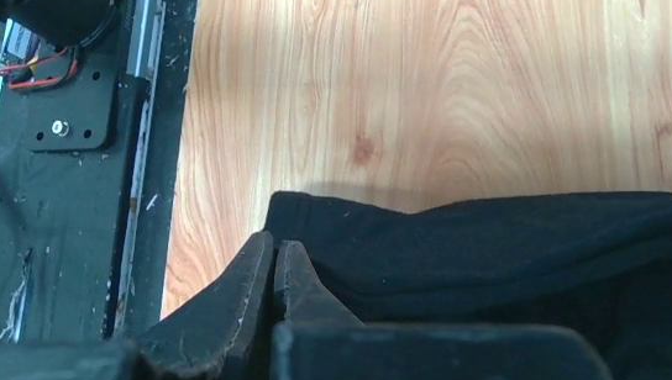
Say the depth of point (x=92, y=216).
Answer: 329 mm
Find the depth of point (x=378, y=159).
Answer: 286 mm
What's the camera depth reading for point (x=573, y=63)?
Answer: 269 mm
